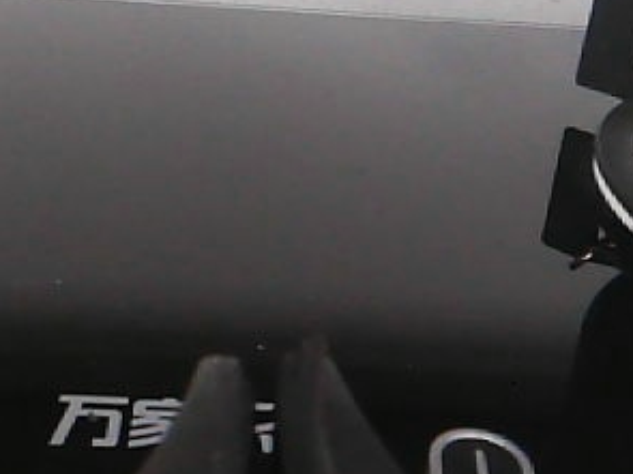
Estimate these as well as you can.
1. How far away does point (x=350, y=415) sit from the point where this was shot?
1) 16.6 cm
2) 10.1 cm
2
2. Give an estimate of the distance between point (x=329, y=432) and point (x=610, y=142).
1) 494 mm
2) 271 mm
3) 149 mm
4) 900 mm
2
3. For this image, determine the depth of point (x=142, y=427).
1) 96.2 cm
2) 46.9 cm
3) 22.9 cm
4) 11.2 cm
3
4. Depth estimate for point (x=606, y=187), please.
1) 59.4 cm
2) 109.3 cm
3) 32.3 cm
3
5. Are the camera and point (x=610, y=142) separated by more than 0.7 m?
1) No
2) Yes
1
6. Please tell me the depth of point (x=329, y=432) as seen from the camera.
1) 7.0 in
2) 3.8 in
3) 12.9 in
2
